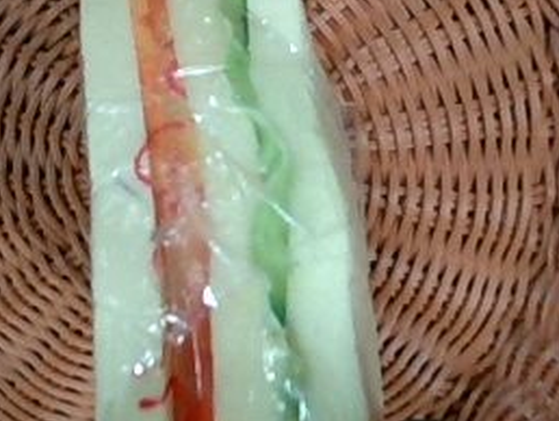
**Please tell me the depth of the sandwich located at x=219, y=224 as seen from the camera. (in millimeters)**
153 millimeters

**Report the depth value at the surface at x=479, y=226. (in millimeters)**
240 millimeters

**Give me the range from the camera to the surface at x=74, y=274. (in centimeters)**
25.3 centimeters

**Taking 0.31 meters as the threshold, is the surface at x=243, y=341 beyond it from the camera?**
no

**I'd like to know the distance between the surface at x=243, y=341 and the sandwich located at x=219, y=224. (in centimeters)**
2.2 centimeters

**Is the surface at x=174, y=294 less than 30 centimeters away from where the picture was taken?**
yes

